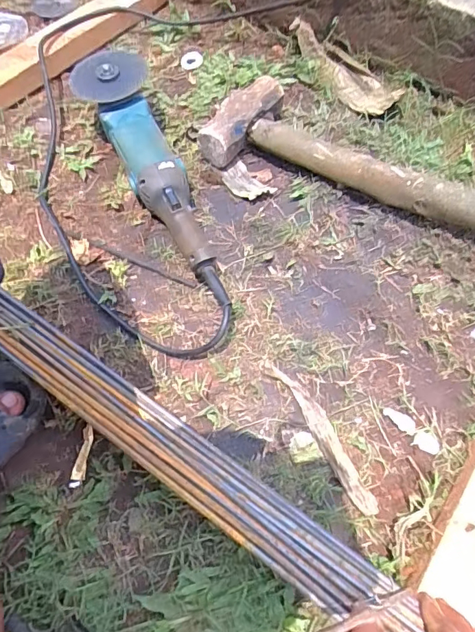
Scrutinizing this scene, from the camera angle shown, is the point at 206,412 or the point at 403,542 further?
the point at 206,412

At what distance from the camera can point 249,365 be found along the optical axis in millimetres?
476

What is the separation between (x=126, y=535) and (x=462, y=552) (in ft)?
0.923

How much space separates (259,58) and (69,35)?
288 millimetres

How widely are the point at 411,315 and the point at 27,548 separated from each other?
17.20 inches

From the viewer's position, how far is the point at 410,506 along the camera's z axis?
15.92 inches

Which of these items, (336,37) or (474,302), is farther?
(336,37)

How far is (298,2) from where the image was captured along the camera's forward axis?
0.650m

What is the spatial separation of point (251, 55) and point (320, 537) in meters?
0.653

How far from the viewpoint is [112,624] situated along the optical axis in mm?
382

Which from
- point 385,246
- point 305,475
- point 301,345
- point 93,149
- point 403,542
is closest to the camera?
point 403,542

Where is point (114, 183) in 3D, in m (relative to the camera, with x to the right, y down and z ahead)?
(-0.159, -0.172, 0.596)

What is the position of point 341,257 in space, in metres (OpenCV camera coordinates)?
(0.119, -0.067, 0.527)

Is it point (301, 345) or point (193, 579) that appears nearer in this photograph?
point (193, 579)

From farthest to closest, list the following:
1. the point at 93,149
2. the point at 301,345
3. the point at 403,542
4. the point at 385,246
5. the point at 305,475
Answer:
1. the point at 93,149
2. the point at 385,246
3. the point at 301,345
4. the point at 305,475
5. the point at 403,542

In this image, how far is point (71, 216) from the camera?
0.581 m

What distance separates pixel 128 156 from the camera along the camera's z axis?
1.808ft

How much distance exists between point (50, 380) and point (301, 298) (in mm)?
269

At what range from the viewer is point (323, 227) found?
545 millimetres

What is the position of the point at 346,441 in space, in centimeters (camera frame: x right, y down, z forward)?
(10.4, 12.0, 43.9)

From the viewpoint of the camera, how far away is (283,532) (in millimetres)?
355

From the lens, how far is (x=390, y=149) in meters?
0.596

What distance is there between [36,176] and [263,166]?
301 mm
